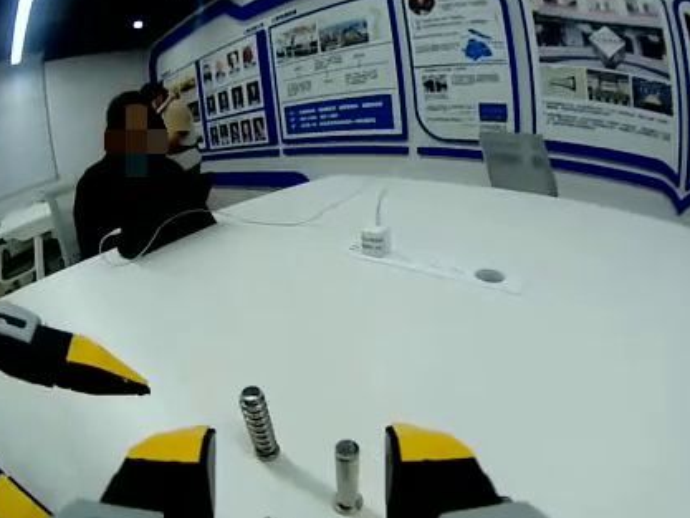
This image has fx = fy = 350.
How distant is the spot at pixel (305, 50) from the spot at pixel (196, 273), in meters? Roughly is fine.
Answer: 2.5
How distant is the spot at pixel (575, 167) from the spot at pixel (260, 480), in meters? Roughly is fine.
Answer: 2.1
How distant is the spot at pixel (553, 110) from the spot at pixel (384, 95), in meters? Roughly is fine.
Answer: 1.1
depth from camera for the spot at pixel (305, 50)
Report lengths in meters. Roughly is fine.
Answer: 2.4
